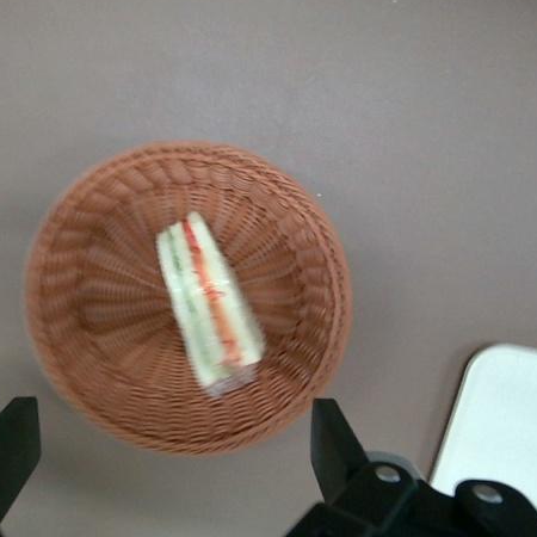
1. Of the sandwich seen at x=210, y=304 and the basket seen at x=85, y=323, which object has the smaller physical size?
the sandwich
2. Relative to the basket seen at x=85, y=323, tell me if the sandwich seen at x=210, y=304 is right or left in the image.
right
